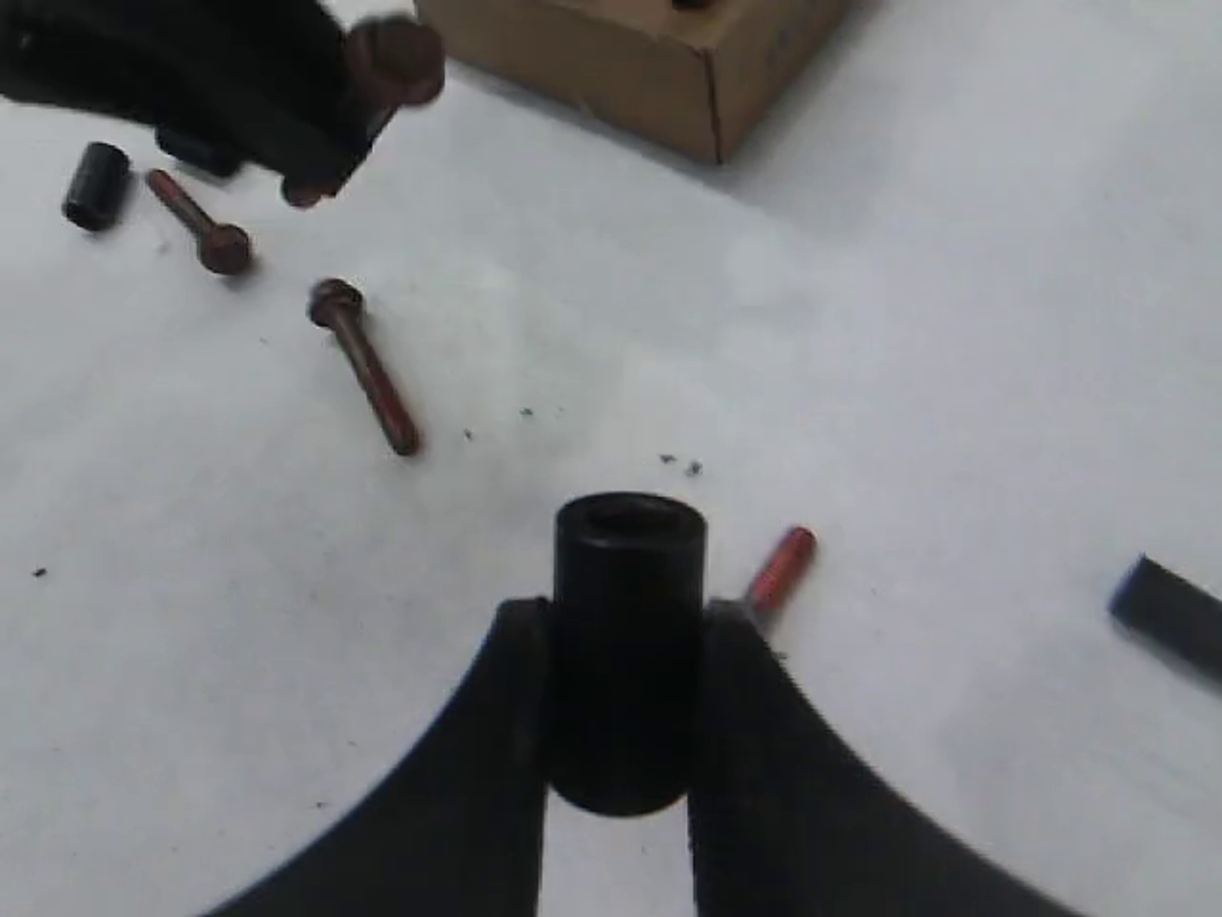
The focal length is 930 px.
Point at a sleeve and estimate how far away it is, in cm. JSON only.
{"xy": [629, 575], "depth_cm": 10.6}
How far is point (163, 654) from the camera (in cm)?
29.3
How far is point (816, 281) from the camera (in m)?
0.322
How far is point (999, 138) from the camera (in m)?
0.338
